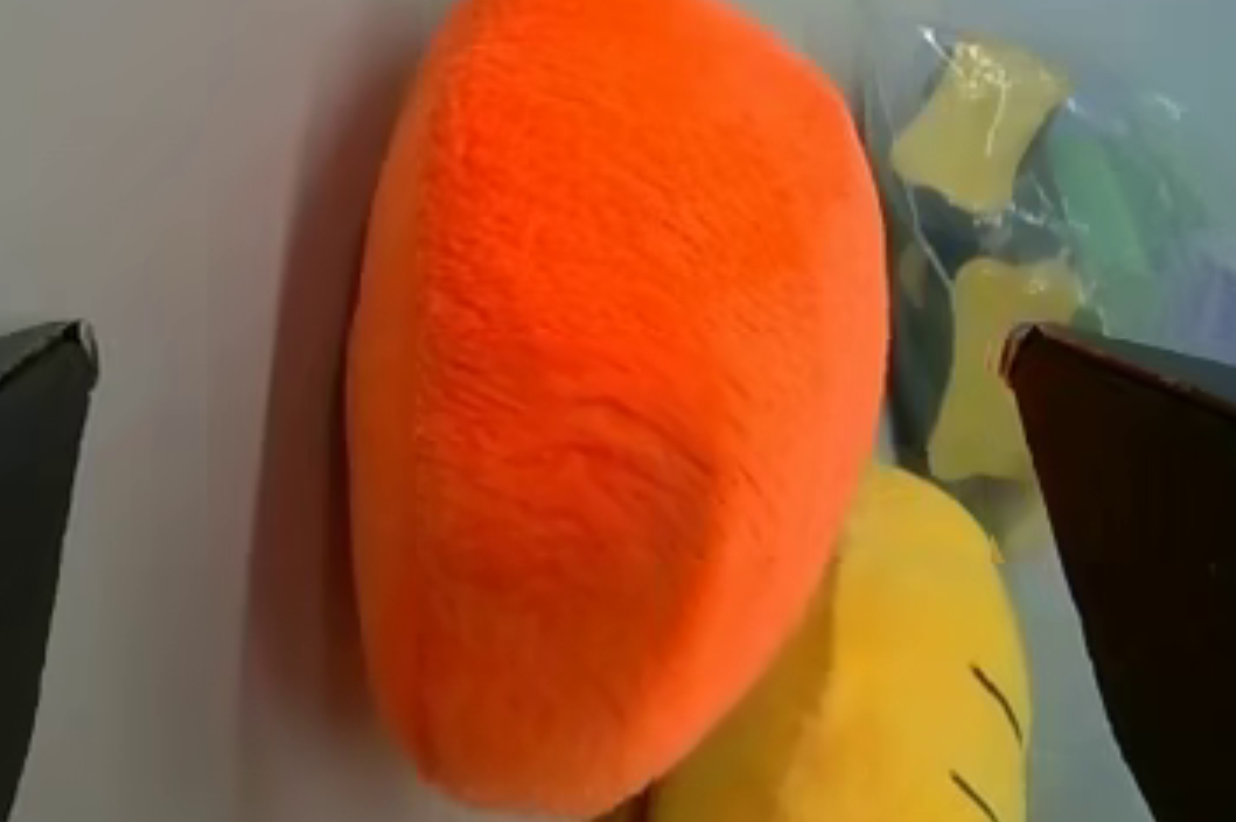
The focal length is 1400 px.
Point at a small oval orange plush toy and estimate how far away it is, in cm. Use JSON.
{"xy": [614, 372], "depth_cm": 12.0}
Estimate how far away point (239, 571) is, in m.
0.130
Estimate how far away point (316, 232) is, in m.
0.150
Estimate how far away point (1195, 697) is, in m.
0.079
